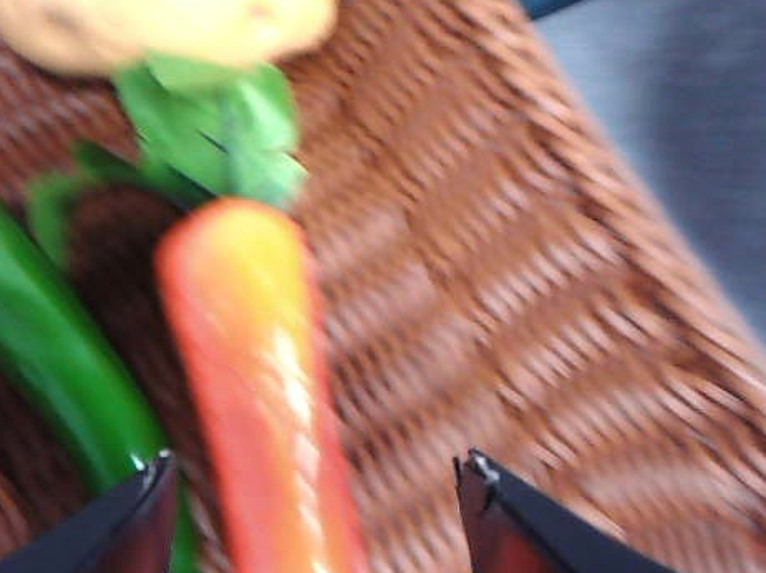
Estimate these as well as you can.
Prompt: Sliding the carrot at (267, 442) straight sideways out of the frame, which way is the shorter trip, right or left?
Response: Left.

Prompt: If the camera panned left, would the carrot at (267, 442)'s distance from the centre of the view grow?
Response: No.

